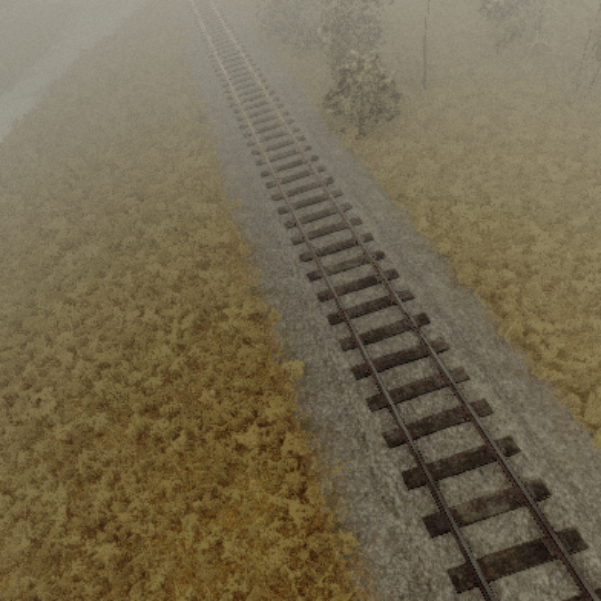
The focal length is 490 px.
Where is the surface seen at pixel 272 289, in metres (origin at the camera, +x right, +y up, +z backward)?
(-0.96, 0.39, -15.75)

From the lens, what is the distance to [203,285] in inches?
667

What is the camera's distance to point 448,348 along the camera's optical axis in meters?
12.7

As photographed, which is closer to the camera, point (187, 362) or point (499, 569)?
point (499, 569)

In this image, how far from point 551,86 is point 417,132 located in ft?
20.0

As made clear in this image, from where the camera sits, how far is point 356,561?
988 cm

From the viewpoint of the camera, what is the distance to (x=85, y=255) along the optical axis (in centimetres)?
1926

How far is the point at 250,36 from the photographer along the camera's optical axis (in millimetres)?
34322

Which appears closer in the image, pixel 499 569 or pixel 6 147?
pixel 499 569

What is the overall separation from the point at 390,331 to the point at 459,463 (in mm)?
3908

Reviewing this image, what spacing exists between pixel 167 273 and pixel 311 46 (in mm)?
19586

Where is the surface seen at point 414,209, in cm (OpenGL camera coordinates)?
(407, 332, -1805)

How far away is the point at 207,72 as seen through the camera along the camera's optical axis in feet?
100.0

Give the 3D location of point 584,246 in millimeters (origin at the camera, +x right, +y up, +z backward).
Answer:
(8249, 1611, -14958)

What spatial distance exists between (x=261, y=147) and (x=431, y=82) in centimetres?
977

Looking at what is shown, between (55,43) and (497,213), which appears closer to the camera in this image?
(497,213)

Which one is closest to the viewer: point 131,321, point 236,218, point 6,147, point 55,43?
point 131,321

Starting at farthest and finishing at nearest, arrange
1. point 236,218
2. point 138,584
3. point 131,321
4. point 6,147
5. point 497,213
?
1. point 6,147
2. point 236,218
3. point 497,213
4. point 131,321
5. point 138,584

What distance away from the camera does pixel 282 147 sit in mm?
21706

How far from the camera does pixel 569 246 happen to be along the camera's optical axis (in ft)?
49.3

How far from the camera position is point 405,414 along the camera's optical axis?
38.3 feet

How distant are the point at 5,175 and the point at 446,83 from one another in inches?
910

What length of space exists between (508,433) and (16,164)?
90.9 feet
